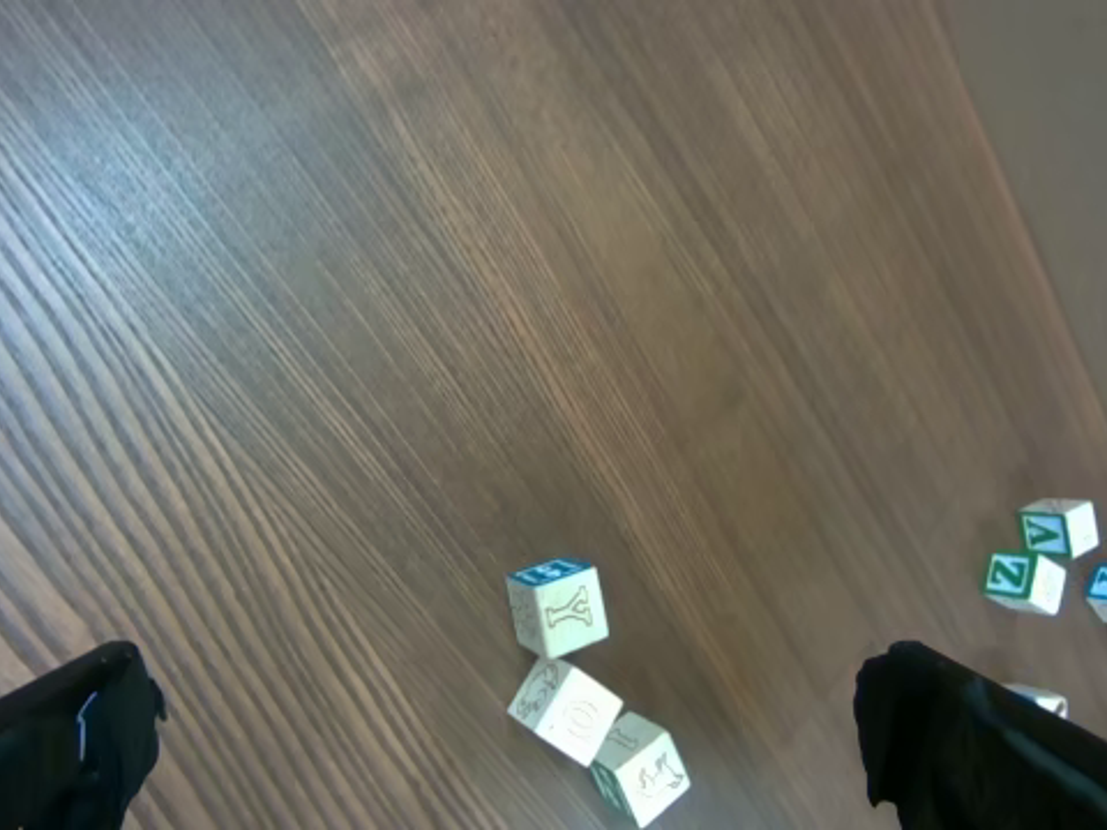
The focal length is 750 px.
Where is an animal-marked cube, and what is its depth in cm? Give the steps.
Pixel: (554, 595)
Edge pixels: (547, 560), (567, 650)
Apparent size = sqrt((567 - 547)^2 + (650 - 560)^2) = 92 px
True size ≈ 3.7 cm
Distance from the camera = focal length * true size / apparent size = 750 * 3.7 / 92 = 30.2 cm
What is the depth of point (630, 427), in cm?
35.4
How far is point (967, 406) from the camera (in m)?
0.465
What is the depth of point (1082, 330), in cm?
51.4
